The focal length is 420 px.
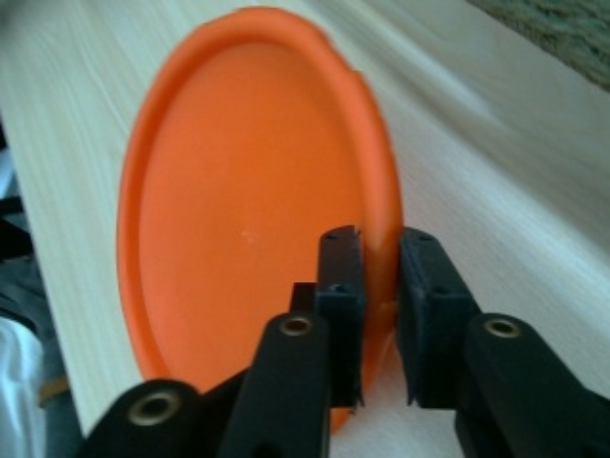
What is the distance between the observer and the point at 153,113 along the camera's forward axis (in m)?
0.17

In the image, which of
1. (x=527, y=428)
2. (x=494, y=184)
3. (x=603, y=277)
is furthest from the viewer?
(x=494, y=184)

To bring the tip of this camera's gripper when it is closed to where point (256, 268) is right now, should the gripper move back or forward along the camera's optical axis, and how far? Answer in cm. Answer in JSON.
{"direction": "forward", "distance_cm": 2.0}

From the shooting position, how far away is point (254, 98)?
117 mm

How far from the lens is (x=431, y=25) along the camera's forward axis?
6.77 inches

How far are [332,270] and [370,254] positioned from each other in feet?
0.05

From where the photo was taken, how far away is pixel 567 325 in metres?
0.12

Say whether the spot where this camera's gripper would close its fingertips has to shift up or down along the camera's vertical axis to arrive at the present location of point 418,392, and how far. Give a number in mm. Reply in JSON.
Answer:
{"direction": "down", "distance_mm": 21}

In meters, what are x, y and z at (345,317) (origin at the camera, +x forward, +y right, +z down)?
(0.071, 0.007, 0.015)

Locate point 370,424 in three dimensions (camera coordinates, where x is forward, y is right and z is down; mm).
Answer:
(134, 22, 64)

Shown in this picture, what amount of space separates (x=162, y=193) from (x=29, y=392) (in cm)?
22.7

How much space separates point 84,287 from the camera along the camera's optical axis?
0.22 meters

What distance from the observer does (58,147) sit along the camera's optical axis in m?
0.27

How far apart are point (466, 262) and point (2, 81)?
37.5 cm

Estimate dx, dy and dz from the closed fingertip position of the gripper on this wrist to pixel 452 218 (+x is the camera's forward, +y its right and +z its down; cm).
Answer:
(3.1, 3.5, -1.0)

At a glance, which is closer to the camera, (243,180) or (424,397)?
(424,397)

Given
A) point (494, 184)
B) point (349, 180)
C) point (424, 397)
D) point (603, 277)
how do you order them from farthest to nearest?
point (494, 184) > point (603, 277) > point (349, 180) > point (424, 397)

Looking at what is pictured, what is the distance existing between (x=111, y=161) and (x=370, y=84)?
0.15 metres

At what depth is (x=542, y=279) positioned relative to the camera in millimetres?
124

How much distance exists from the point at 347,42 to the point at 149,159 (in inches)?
4.03

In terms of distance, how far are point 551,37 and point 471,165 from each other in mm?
50

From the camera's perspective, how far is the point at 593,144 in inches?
5.05

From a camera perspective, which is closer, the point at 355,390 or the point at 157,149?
the point at 355,390

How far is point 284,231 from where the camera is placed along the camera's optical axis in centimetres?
11.9

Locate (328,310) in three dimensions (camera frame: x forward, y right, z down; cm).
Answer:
(7.2, 0.4, 1.4)

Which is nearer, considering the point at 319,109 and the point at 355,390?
the point at 355,390

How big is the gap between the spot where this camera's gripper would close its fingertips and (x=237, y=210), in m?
0.05
